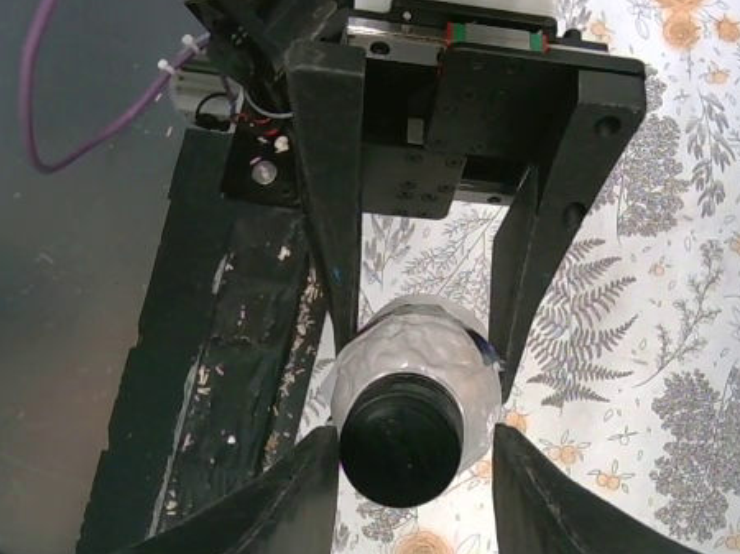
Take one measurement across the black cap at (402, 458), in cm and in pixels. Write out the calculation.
Actual size ~ 3.2 cm
Edge pixels: (402, 373), (402, 507)
Size in pixels = 507 - 373 = 134 px
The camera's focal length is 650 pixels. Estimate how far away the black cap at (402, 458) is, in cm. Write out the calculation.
Depth = focal length * actual size / size in pixels = 650 * 3.2 / 134 = 15.5 cm
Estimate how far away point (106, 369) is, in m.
0.496
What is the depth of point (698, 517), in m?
0.451
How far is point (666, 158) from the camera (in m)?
0.508
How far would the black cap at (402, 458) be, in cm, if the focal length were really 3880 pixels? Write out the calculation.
Depth = focal length * actual size / size in pixels = 3880 * 3.2 / 134 = 92.7 cm
